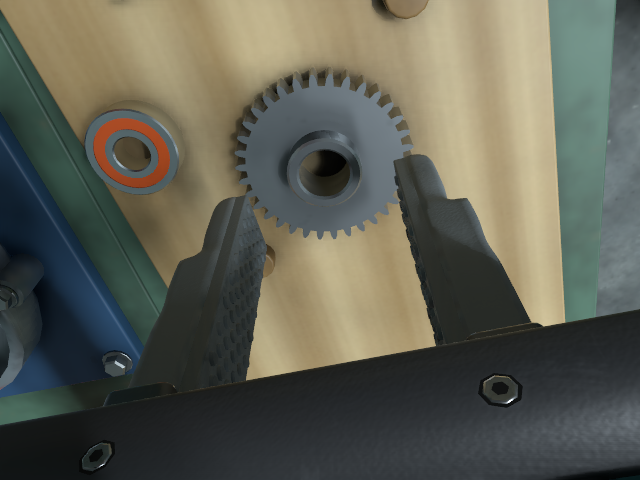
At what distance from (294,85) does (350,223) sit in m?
0.055

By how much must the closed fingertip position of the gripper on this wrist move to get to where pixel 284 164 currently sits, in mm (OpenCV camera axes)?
(-14, -16, 25)

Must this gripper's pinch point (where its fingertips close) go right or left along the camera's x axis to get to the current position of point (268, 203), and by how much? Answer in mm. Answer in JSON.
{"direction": "left", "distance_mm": 21}

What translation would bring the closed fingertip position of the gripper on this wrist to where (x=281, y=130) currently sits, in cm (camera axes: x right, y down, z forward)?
(-1.5, -2.7, 1.8)

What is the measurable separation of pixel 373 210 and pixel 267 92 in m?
0.057

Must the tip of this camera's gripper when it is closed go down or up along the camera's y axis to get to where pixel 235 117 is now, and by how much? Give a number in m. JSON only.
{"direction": "up", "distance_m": 0.033}

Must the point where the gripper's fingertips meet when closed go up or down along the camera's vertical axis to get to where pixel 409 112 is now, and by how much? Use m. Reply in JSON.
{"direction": "up", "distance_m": 0.034}

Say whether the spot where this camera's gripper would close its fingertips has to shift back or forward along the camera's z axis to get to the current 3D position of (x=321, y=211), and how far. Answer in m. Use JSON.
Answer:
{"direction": "forward", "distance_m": 0.035}

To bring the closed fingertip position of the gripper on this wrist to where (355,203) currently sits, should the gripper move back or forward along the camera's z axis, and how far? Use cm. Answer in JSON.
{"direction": "forward", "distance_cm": 3.4}

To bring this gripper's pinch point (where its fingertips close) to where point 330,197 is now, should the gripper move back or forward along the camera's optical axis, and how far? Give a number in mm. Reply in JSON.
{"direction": "forward", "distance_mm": 24}

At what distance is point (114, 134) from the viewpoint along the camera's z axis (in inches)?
6.70

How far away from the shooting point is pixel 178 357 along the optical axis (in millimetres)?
95

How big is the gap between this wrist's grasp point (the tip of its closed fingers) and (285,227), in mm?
53

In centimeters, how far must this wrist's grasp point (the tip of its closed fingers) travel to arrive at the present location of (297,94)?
4.0

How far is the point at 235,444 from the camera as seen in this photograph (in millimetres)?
61

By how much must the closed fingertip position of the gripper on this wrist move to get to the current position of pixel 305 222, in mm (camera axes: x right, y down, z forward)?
(-7, 4, 38)

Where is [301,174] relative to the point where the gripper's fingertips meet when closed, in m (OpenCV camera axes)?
(-0.009, -0.013, 0.026)

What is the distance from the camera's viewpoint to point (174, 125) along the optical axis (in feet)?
0.579

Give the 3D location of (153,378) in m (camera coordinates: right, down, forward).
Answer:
(-0.030, 0.025, 0.092)

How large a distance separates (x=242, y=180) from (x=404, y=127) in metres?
0.060
